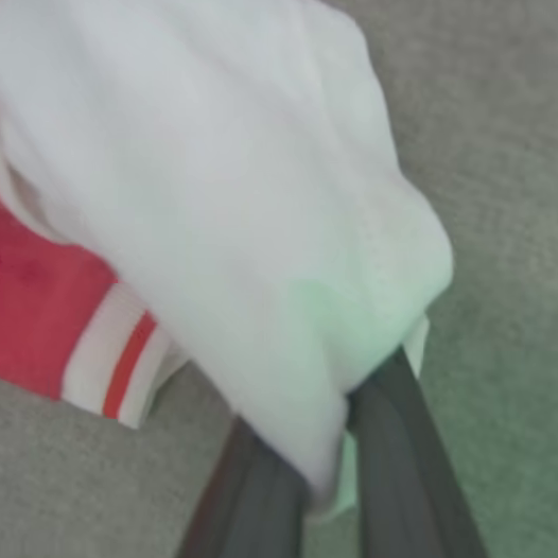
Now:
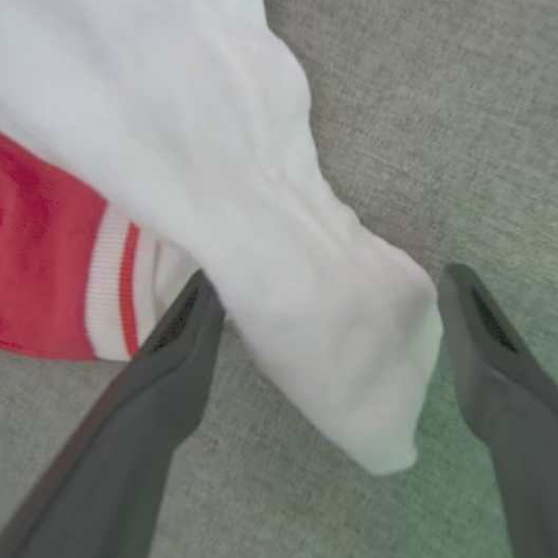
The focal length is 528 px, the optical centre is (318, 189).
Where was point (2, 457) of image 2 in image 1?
out of view
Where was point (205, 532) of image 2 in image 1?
[2, 510]
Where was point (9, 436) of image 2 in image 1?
out of view
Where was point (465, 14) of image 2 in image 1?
out of view
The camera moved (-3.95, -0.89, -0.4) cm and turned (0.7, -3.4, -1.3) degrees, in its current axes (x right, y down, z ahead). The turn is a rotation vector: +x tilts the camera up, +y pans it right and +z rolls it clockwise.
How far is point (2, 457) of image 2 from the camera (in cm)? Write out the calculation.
In image 1: out of view, so can't triangulate
Estimated depth ≈ 13.7 cm
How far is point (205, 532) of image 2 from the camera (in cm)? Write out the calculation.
In image 1: (2, 510)
Lens distortion: too large to triangulate
Estimated depth ≈ 12.5 cm
